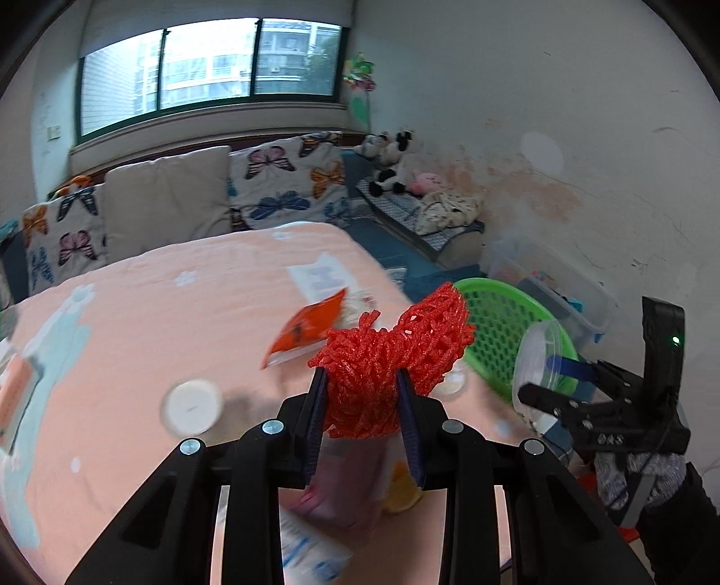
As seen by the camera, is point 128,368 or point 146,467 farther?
point 128,368

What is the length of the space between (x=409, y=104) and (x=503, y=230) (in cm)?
85.6

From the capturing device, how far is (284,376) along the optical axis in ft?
0.960

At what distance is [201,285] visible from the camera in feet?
1.295

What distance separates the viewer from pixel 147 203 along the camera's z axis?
801mm

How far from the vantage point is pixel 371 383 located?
114 millimetres

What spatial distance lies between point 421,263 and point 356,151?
0.716 meters

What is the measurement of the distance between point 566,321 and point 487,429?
0.549 meters

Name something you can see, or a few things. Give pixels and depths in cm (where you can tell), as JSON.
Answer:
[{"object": "white paper cup", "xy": [191, 405], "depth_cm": 16.7}, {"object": "red foam net", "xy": [396, 356]}, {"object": "green basket", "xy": [500, 324], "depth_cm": 51.3}, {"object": "orange snack bag", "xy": [311, 329], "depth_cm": 27.2}, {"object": "clear storage box", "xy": [549, 288]}, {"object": "pink bed", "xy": [158, 315], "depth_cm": 33.2}]

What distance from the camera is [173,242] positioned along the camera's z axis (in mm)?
896

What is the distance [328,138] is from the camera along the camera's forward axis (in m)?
1.115

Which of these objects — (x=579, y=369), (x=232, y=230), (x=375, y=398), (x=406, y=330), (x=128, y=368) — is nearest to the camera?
(x=375, y=398)

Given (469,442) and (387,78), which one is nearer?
(469,442)

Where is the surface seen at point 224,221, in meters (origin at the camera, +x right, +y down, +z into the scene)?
(-0.552, -0.350, 1.006)

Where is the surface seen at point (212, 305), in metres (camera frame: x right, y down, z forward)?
(-0.212, -0.002, 0.364)

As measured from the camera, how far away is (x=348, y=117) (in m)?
1.720

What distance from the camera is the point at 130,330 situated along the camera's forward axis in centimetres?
30.0

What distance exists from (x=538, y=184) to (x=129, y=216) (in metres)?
1.585
